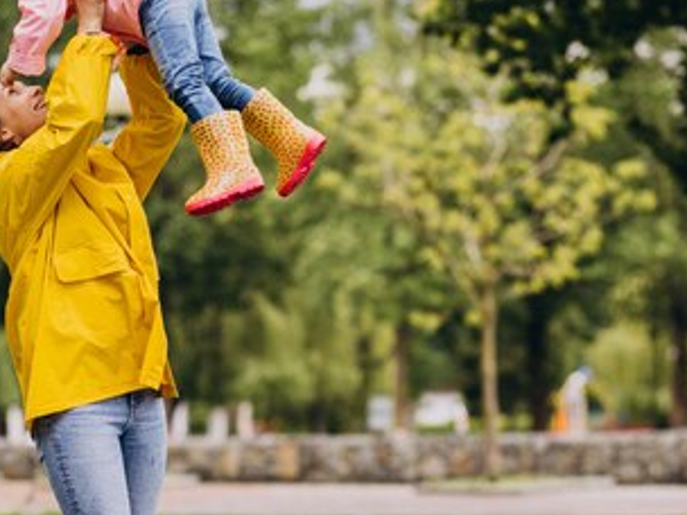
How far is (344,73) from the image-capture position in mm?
58211

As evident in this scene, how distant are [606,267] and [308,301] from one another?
662cm

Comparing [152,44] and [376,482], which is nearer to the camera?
[152,44]

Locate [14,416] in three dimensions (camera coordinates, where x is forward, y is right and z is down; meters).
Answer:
(54.63, -7.26, 3.52)

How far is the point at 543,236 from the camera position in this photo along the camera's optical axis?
44545mm

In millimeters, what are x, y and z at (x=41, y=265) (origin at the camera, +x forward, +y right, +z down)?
(6850, -834, 21)

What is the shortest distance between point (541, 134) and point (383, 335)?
18696mm

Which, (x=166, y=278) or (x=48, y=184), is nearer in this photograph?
(x=48, y=184)

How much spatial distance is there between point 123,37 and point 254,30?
48247mm

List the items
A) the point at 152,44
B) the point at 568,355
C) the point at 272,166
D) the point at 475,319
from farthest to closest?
the point at 568,355
the point at 272,166
the point at 475,319
the point at 152,44

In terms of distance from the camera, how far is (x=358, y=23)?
5848 centimetres

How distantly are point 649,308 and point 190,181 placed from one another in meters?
10.6

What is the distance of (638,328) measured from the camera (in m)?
62.4

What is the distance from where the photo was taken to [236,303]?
54947mm

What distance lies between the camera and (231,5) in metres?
56.6

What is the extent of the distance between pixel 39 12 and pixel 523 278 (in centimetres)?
4341

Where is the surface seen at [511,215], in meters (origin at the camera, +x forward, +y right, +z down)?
(47.83, 3.21, -0.80)

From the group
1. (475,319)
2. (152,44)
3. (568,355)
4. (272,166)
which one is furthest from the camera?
(568,355)

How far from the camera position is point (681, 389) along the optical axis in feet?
186

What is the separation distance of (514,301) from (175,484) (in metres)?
15.3

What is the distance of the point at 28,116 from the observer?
23.1ft

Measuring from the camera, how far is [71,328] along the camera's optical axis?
675cm

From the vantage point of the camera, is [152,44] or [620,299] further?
[620,299]
